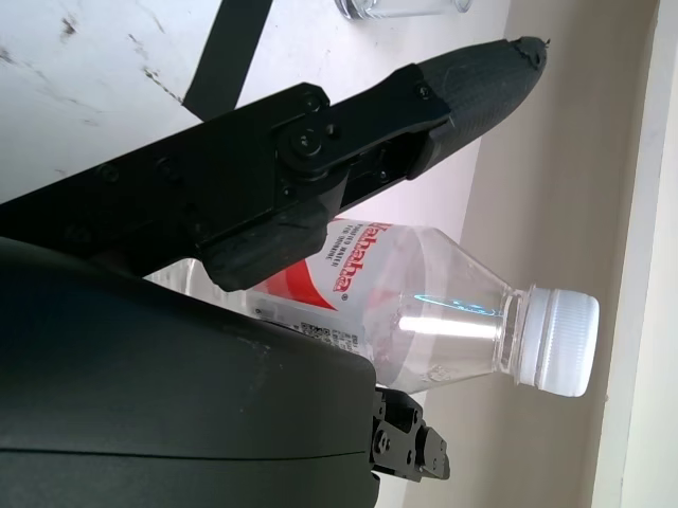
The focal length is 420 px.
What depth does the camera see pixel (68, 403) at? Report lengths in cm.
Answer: About 4.9 cm
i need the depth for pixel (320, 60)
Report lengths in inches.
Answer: About 11.2 in
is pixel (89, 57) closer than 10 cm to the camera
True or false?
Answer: False
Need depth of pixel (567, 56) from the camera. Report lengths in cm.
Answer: About 75.8 cm
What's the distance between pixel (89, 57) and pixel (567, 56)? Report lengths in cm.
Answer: About 83.8 cm
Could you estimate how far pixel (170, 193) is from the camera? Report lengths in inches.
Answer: About 2.8 in
